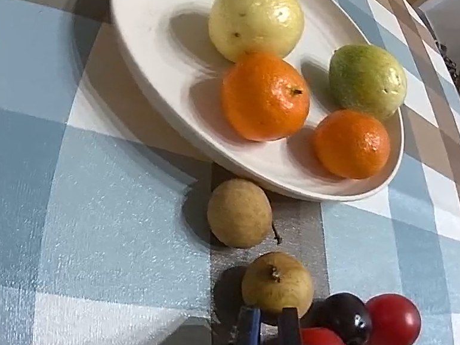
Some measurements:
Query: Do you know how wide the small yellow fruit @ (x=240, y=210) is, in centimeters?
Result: about 2.4 cm
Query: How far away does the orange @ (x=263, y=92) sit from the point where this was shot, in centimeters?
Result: about 14.6 cm
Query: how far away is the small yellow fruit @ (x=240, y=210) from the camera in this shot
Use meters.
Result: about 0.132 m
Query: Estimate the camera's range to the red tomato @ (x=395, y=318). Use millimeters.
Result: about 162 mm
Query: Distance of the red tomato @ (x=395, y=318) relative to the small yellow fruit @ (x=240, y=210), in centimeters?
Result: about 9.1 cm
